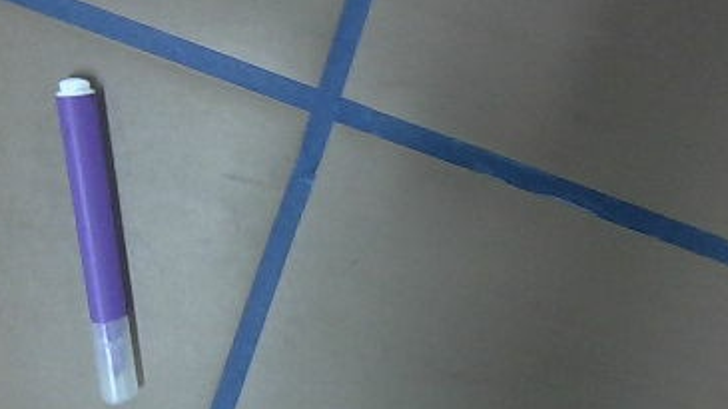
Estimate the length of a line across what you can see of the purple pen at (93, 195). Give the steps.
Physical size ≈ 13.7 cm
Edges: (75, 79), (125, 402)
Size in the image = √((125 − 75)² + (402 − 79)²) = 327 px
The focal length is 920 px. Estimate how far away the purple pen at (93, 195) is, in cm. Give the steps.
Depth = focal length × physical size ÷ size in the image = 920 × 13.7 ÷ 327 = 38.5 cm
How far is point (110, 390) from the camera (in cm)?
39.3
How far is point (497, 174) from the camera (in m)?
0.379
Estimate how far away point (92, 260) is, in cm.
37.5
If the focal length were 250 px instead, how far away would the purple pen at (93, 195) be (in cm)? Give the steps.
Depth = focal length × physical size ÷ size in the image = 250 × 13.7 ÷ 327 = 10.5 cm
